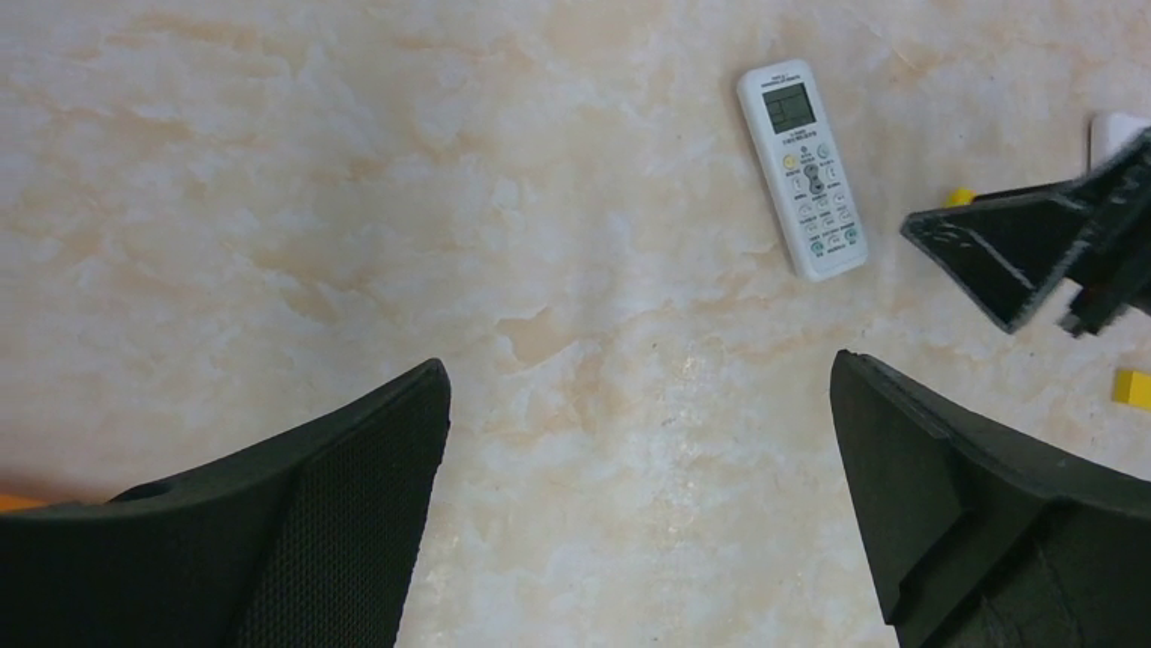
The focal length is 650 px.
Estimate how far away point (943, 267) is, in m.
0.323
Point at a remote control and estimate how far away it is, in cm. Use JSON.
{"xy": [778, 94], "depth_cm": 38.7}
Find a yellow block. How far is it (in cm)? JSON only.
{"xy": [1142, 391], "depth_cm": 48.2}
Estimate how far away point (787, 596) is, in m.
0.395
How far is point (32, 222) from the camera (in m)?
0.288
